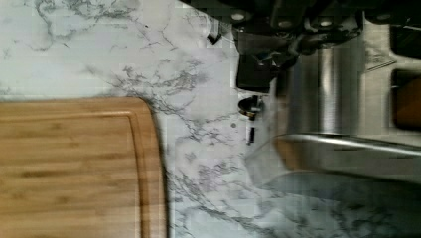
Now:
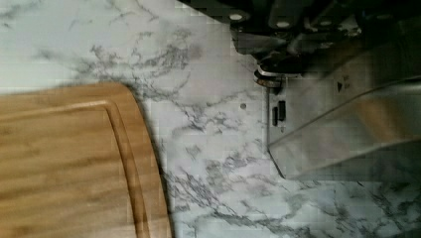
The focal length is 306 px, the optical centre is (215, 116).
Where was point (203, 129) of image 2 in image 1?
[199, 140]
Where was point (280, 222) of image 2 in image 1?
[251, 221]
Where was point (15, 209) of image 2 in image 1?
[58, 184]
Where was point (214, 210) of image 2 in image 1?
[201, 205]
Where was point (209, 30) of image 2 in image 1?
[215, 61]
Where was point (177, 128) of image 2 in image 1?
[180, 137]
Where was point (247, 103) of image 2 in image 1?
[237, 123]
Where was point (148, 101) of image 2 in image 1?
[161, 114]
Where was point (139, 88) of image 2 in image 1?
[155, 103]
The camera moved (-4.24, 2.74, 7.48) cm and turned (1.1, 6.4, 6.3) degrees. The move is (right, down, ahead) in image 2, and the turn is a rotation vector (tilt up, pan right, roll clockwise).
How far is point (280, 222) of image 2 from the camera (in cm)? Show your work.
Same point in image 1: (251, 221)
Lens distortion: small
With the camera's turn undone = (251, 221) rotated by (-1.1, -6.4, -6.3) degrees = (228, 224)
Shift in x = 228 - 280 = -52 px
Pixels from centre = 228 - 215 = 13 px
Depth = (focal length × move right - pixels from centre × move ahead) / shift = (306 × (-4.24) - 13 × 7.48) / (-52) = (-1297.44 - 97.24) / (-52) = -1394.68 / (-52) = 26.8 cm
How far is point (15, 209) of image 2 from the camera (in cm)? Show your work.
Same point in image 1: (58, 184)
Lens distortion: small
With the camera's turn undone = (58, 184) rotated by (-1.1, -6.4, -6.3) degrees = (21, 215)
Shift in x = 21 - 15 = 6 px, too small to triangulate
Depth ≈ 23.1 cm
